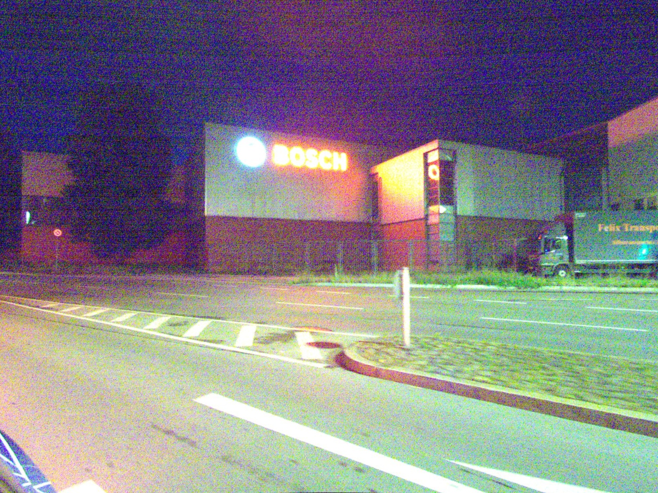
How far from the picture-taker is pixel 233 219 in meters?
33.3

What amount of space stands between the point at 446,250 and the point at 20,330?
81.6 feet

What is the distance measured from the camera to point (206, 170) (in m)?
32.6

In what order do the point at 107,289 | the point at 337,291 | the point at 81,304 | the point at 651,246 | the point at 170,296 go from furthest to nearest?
the point at 651,246 > the point at 107,289 > the point at 337,291 > the point at 170,296 > the point at 81,304

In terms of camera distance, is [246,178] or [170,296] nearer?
[170,296]

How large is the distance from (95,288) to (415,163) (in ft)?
77.4

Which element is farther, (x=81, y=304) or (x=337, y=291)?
(x=337, y=291)

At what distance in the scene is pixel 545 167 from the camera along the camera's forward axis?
34.6 m

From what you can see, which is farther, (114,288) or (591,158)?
(591,158)

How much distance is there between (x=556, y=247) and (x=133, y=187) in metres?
32.7

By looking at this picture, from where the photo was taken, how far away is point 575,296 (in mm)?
13822

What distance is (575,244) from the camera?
22385mm

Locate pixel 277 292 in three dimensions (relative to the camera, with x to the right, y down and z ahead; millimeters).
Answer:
(-1977, 1731, 15821)

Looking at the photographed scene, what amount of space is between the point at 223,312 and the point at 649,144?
30672mm

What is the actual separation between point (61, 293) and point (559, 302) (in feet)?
56.8

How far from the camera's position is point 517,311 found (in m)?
10.2

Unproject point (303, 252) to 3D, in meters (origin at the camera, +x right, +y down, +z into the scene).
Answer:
(-2.25, 0.46, 35.82)

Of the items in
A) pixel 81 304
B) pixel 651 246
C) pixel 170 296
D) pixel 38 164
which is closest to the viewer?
pixel 81 304

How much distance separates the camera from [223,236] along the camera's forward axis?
33.0 meters

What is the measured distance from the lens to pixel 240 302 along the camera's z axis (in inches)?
494

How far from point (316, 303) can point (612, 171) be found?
29642 millimetres

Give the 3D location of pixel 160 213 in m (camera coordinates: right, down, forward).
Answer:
(-15.49, -2.97, 37.94)

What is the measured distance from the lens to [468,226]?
99.3 feet
